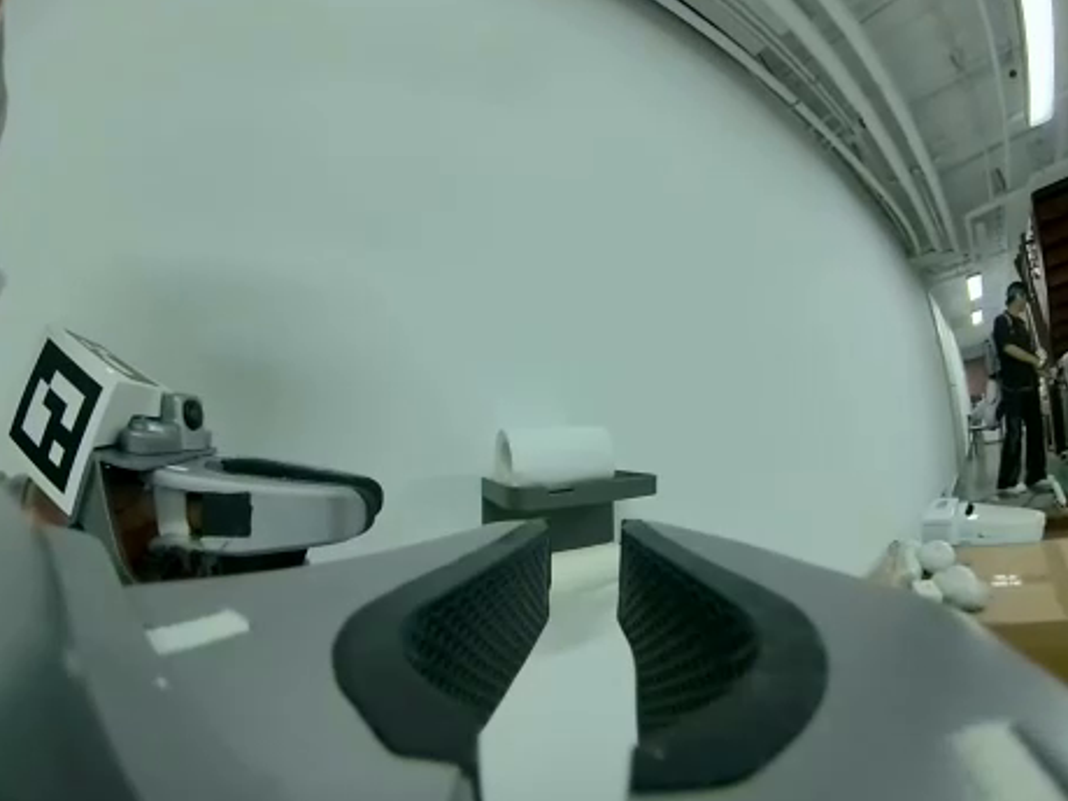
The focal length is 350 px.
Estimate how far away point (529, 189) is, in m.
0.43
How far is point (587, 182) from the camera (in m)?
0.48
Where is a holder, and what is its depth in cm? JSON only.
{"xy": [571, 504], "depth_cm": 30.0}
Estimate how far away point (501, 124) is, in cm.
42.5
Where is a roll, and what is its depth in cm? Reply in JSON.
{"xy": [557, 455], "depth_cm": 31.7}
